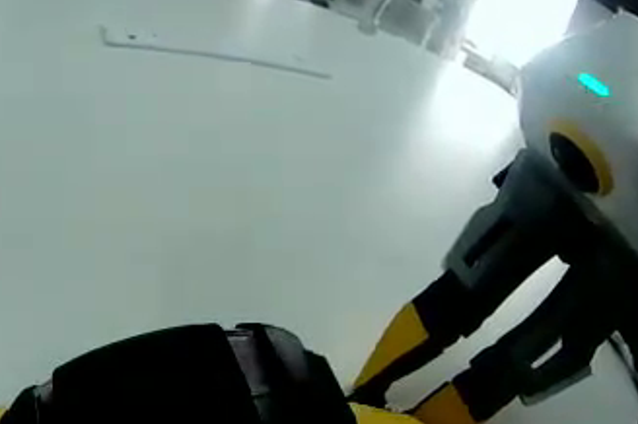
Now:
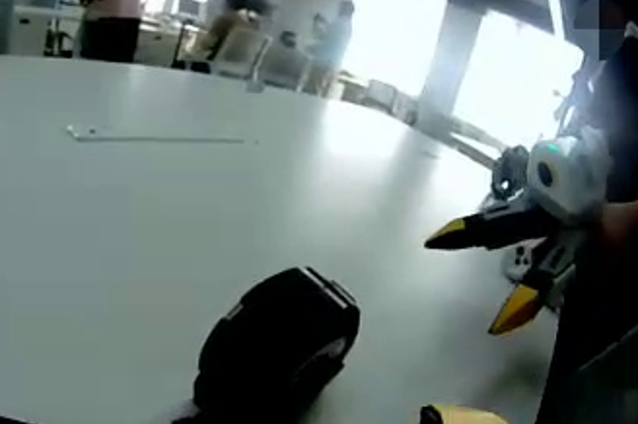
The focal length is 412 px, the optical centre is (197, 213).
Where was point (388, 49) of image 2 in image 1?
[516, 25]
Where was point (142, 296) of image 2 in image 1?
[61, 264]
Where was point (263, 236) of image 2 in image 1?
[302, 202]
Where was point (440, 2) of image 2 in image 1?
out of view
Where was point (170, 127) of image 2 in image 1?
[238, 45]
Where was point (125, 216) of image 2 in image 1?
[107, 142]
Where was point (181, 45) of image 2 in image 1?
out of view
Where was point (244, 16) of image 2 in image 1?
out of view
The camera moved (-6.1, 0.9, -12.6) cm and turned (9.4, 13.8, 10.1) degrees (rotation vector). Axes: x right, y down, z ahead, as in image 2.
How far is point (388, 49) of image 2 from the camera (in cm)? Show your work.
Same point in image 1: (516, 25)
Lens distortion: too large to triangulate
Depth ≈ 504.2 cm
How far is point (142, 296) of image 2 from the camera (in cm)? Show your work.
Same point in image 1: (61, 264)
Lens distortion: small
With the camera's turn undone = (61, 264) rotated by (-9.4, -13.8, -10.1) degrees = (-50, 382)
Shift in x = -50 - 142 = -192 px
Pixels from centre = -50 - 197 = -247 px
Depth = (focal length * move right - pixels from centre * move ahead) / shift = (412 * (-6.1) - (-247) * (-12.6)) / (-192) = (-2513.2 - 3112.2) / (-192) = -5625.4 / (-192) = 29.3 cm
